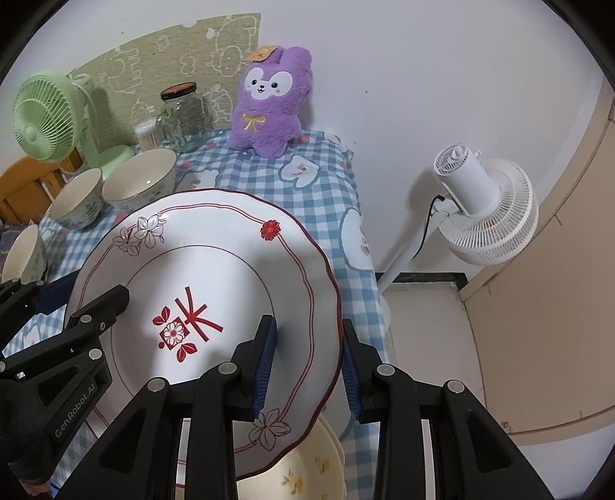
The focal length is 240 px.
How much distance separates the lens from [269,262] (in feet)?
0.45

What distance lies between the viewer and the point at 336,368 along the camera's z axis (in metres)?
0.10

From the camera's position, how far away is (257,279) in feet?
0.46

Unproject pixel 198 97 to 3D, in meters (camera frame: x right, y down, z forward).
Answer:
(-0.204, -0.319, 0.337)

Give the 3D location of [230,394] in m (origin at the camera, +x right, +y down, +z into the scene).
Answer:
(-0.026, 0.044, 0.069)

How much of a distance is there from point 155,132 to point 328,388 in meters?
0.55

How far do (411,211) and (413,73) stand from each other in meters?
0.45

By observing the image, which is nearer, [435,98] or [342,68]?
[342,68]

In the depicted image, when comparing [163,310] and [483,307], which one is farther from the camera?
[483,307]

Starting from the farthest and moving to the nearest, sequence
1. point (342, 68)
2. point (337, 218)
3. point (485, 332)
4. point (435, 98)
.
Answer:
point (485, 332) → point (435, 98) → point (342, 68) → point (337, 218)

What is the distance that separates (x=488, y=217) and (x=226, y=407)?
1.834 ft

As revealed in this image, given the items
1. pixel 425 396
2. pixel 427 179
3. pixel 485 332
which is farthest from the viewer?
pixel 485 332

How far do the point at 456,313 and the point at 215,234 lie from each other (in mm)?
1282

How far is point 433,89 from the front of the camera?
365 millimetres

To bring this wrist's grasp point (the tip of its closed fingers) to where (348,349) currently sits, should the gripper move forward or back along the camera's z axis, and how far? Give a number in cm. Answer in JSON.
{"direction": "back", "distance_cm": 3.5}

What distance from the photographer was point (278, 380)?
10.7cm

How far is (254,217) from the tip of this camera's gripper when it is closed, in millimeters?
74

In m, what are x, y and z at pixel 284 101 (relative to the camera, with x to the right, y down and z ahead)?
(-0.035, -0.272, 0.327)

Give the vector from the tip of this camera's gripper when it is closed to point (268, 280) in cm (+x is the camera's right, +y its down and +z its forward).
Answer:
(-2.2, -2.7, 0.7)

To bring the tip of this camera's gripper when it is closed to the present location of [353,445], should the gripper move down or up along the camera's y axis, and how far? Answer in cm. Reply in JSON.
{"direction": "down", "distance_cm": 13.4}

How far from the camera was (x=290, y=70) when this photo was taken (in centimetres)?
30.0

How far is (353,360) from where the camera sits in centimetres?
8.5

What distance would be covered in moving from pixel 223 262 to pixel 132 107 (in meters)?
0.55

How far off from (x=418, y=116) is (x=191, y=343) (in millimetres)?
601

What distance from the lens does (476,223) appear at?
0.42m

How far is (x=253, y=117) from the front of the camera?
0.34 m

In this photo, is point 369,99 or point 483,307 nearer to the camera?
point 369,99
